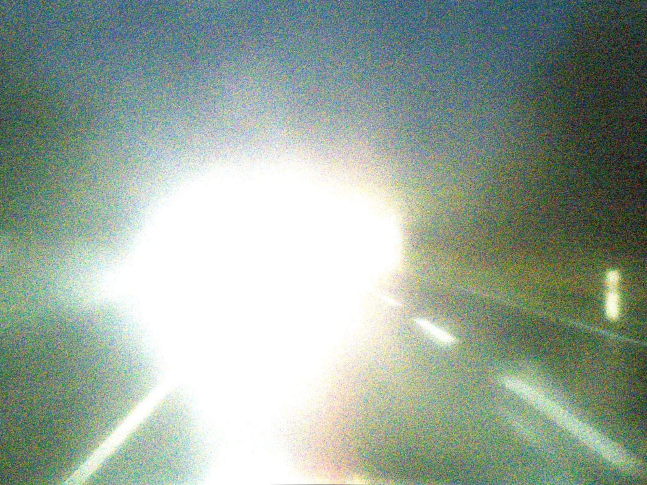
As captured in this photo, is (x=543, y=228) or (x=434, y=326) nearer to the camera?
(x=434, y=326)

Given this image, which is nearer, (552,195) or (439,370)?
(439,370)

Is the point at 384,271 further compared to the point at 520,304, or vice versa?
the point at 384,271

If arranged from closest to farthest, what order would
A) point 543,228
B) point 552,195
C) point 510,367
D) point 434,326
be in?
1. point 510,367
2. point 434,326
3. point 552,195
4. point 543,228

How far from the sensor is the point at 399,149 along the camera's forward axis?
186 ft

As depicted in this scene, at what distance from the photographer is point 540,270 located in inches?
1092

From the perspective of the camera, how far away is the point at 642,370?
25.9ft

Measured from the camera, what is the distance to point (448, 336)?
450 inches

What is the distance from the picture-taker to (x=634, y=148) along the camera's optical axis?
23.0 metres

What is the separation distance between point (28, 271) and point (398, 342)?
2449cm

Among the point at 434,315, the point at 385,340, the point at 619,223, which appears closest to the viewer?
the point at 385,340

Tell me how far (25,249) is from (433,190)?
1476 inches

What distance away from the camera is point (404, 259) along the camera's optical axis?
57.2 metres

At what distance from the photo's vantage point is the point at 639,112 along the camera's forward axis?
22.7 meters

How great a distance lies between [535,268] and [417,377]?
22.8 metres

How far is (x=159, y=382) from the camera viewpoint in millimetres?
7059

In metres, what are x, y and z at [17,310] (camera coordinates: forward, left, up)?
(14.21, 6.66, -1.41)

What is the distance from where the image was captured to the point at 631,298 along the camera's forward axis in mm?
18900

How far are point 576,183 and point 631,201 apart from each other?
19.3ft

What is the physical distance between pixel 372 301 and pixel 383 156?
1214 cm

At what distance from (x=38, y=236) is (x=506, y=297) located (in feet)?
87.5

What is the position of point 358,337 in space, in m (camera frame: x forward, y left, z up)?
(10.37, -0.56, -1.43)

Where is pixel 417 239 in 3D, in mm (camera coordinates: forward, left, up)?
(56933, -8175, 246)
